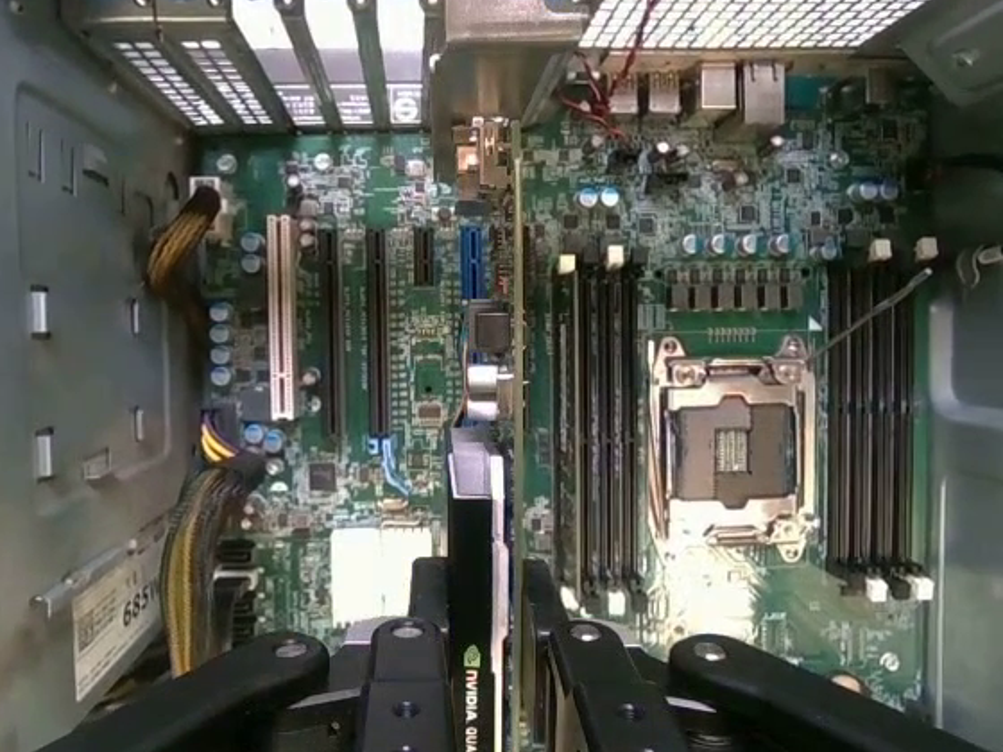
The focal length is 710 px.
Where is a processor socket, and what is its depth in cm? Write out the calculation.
Position in the image: (729, 419)
Edge pixels: (732, 358), (732, 545)
Size in pixels = 545 - 358 = 187 px
Real size ≈ 8.3 cm
Distance from the camera = focal length × real size / size in pixels = 710 × 8.3 / 187 = 31.5 cm
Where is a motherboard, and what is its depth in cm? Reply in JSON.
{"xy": [726, 462], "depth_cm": 31.3}
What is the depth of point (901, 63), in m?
0.284
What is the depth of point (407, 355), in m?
0.309
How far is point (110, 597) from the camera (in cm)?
23.0
